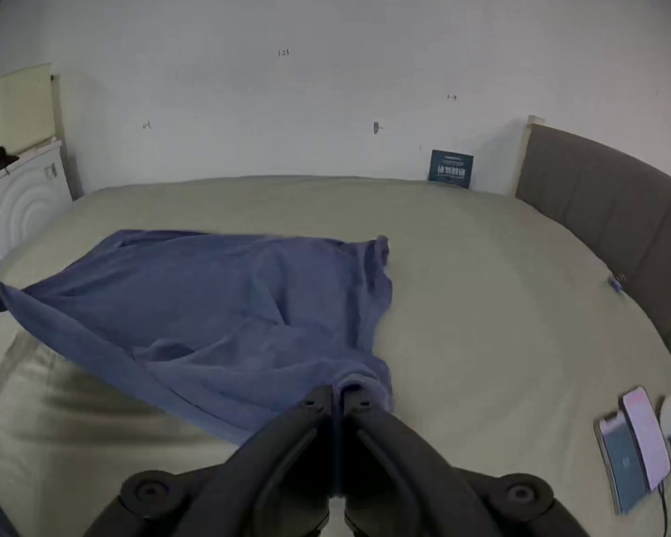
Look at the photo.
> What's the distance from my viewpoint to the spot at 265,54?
Approx. 0.702 m.
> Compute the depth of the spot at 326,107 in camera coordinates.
Approx. 0.816 m.
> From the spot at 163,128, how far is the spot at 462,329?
Approx. 1.243 m.
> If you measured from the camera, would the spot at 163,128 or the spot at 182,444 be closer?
The spot at 182,444.
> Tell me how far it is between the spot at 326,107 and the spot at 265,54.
Approx. 0.306 m.
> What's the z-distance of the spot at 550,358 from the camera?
Approx. 0.251 m.
